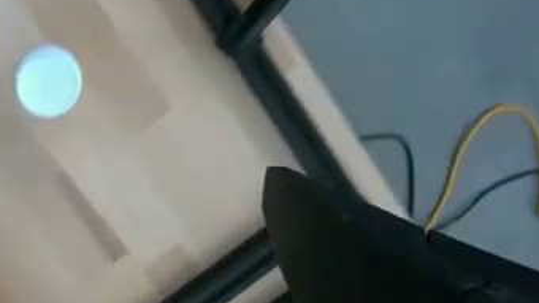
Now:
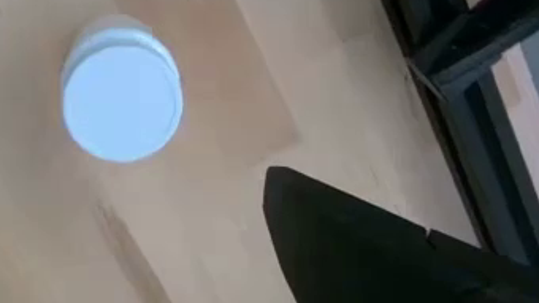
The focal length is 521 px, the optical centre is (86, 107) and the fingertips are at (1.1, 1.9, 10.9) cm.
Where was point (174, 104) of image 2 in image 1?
[76, 82]
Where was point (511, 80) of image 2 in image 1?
[285, 51]
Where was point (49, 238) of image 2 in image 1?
[23, 195]
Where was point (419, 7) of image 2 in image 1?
[215, 13]
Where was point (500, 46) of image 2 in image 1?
[262, 26]
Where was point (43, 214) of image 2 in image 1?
[17, 179]
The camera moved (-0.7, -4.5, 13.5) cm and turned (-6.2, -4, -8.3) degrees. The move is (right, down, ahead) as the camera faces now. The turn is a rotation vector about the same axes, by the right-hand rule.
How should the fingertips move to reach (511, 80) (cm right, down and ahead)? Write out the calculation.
Same point in image 1: (285, 51)
Lens distortion: small
Corrected for the turn = (285, 51) rotated by (6.2, 4, 8.3) degrees = (342, 24)
Parallax in x = 342 - 511 = -169 px
Pixels from centre = 342 - 86 = 256 px
Depth = (focal length × move right - pixels from centre × move ahead) / parallax = (521 × (-0.7) - 256 × 13.5) / (-169) = (-364.7 - 3456) / (-169) = -3820.7 / (-169) = 22.6 cm
Right of the camera ≈ 18.7 cm
Down from the camera ≈ -1.2 cm
From the fingertips = (right, down, depth) - fingertips = (18.7, -1.2, 22.6) - (1.1, 1.9, 10.9) = (17.6, -3.1, 11.7) cm
Would the fingertips close on that exact spot? no
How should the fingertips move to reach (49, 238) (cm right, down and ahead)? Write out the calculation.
Same point in image 1: (23, 195)
Lens distortion: small
Corrected for the turn = (23, 195) rotated by (6.2, 4, 8.3) degrees = (52, 130)
Parallax in y = 130 - 238 = -108 px
Pixels from centre = 130 - 107 = 23 px
Depth = (focal length × move down - pixels from centre × move ahead) / parallax = (521 × (-4.5) - 23 × 13.5) / (-108) = (-2344.5 - 310.5) / (-108) = -2655 / (-108) = 24.6 cm
Right of the camera = (x - centre x) × depth / focal length = (49 - 86) × 24.6 / 521 = -1.7 cm
Down from the camera = (y - centre y) × depth / focal length = (238 - 107) × 24.6 / 521 = 6.2 cm
From the fingertips = (right, down, depth) - fingertips = (-1.7, 6.2, 24.6) - (1.1, 1.9, 10.9) = (-2.8, 4.3, 13.7) cm
Would the fingertips close on that exact spot? no
